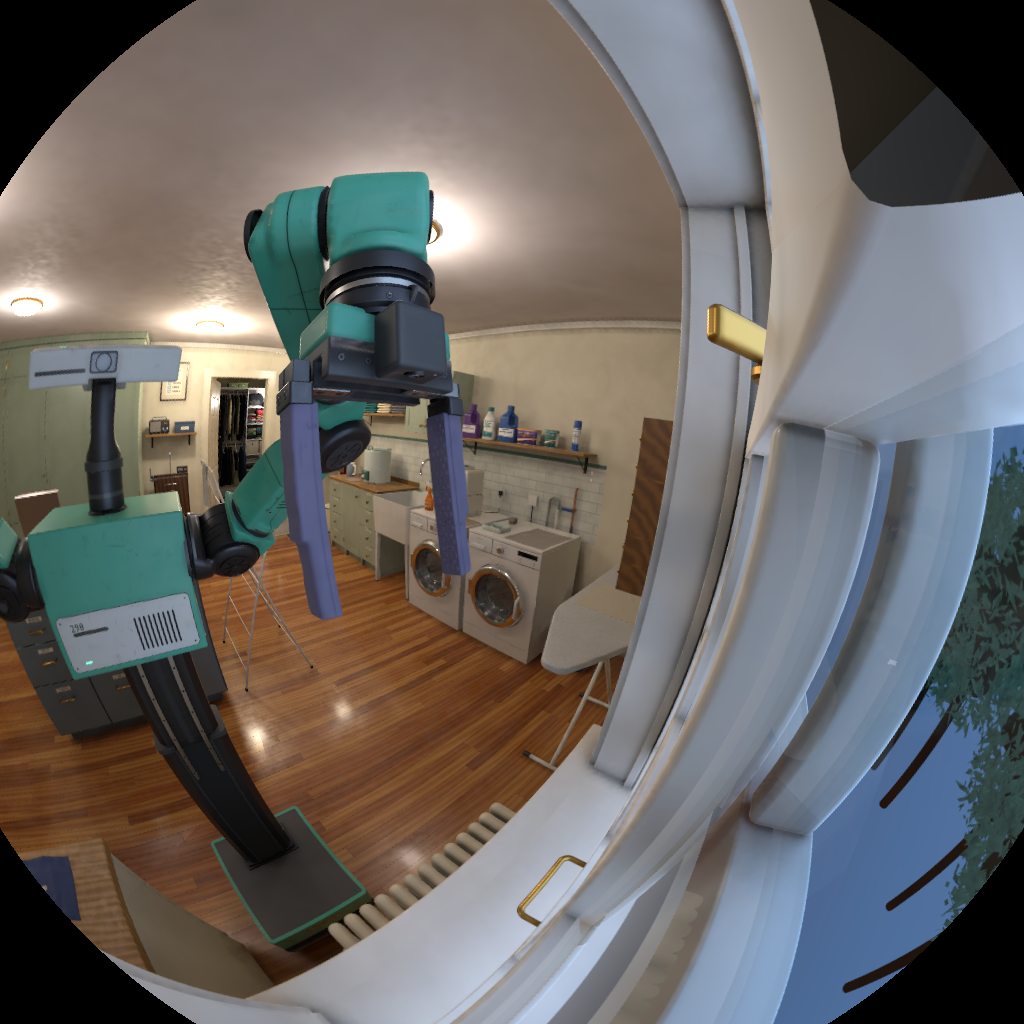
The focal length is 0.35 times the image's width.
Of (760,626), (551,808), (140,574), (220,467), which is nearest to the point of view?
(760,626)

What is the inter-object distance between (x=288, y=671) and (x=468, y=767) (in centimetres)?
129.5

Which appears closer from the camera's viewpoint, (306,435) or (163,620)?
(306,435)

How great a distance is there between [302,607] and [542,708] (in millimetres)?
2092

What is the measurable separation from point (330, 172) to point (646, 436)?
1356mm

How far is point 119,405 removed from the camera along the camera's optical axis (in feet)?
6.041

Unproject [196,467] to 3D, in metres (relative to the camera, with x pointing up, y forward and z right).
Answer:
(0.514, 3.053, -3.645)

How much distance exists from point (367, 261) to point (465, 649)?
259.7 centimetres

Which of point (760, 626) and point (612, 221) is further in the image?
point (612, 221)

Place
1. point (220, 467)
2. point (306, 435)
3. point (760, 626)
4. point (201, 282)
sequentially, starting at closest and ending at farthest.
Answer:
point (760, 626) < point (306, 435) < point (201, 282) < point (220, 467)

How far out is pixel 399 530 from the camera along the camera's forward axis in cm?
298.0

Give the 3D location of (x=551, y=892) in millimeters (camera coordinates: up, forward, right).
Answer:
(-682, 389, 71)

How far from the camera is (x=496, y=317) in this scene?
2.529 m

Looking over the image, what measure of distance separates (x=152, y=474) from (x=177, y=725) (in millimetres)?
4021

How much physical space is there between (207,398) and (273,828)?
13.998 feet

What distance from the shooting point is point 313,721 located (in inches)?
59.88

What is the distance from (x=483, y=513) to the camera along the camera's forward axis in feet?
9.752

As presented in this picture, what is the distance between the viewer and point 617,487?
2.428 m

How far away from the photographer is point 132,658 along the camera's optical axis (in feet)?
0.890

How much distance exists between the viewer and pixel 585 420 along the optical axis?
2.505 metres

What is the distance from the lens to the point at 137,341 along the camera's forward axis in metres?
1.811

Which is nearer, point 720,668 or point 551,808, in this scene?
point 720,668

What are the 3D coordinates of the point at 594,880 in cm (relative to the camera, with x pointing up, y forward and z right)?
(-17.4, 10.5, 3.9)
